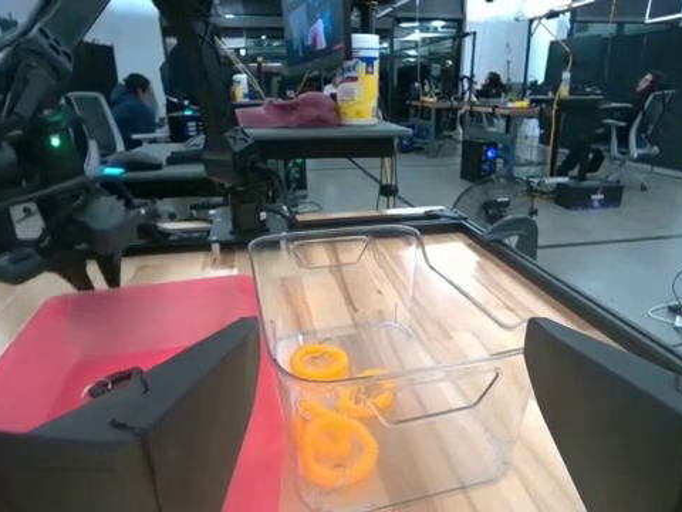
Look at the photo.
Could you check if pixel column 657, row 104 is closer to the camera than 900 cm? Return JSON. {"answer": true}
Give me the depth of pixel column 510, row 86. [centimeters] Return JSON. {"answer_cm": 490.2}
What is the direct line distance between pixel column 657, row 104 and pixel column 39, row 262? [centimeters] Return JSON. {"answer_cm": 558.8}
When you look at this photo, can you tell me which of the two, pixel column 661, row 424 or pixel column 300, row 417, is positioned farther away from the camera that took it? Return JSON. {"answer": "pixel column 300, row 417"}
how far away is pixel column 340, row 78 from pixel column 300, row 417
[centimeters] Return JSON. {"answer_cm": 102.0}
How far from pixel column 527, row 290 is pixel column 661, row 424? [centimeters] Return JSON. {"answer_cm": 54.7}
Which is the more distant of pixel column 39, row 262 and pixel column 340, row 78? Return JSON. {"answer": "pixel column 340, row 78"}
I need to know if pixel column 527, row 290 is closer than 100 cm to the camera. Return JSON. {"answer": true}
